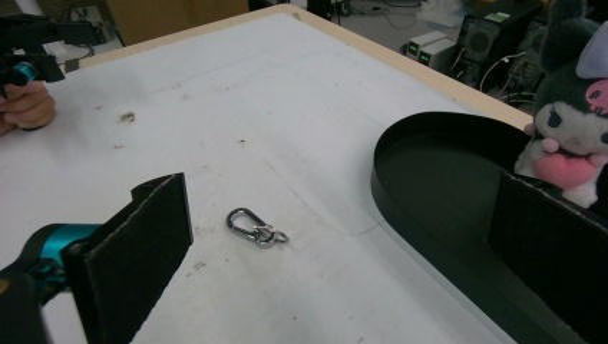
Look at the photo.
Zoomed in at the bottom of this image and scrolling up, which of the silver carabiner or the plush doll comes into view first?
the silver carabiner
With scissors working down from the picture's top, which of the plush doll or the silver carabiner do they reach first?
the plush doll
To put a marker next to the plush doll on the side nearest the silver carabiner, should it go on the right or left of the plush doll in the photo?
left
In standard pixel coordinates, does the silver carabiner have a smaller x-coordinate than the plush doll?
yes
